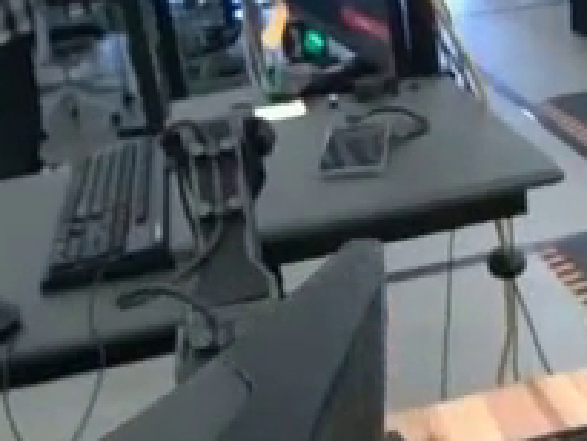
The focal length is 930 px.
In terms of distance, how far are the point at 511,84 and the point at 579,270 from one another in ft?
7.041

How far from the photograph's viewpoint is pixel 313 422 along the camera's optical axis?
6.7cm

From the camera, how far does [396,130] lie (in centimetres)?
126.4

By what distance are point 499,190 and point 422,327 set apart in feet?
5.458

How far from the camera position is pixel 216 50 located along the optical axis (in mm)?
5000

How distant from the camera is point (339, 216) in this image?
105.3cm

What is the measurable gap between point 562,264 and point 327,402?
2.981 m

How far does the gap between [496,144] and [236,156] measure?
530 mm

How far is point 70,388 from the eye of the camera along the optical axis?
109.8 centimetres

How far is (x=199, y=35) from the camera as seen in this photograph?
196.06 inches

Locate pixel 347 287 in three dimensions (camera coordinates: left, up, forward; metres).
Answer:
(-0.005, -0.006, 0.091)

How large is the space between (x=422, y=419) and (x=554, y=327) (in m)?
1.789

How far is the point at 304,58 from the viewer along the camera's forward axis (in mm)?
1610

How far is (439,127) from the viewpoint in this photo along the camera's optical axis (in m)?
1.268

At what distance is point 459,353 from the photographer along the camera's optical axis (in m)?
2.527

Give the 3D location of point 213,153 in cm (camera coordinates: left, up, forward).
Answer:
(6.1, 5.4, 74.2)

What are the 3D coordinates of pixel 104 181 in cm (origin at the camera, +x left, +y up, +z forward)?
(27.5, 6.1, 142.0)
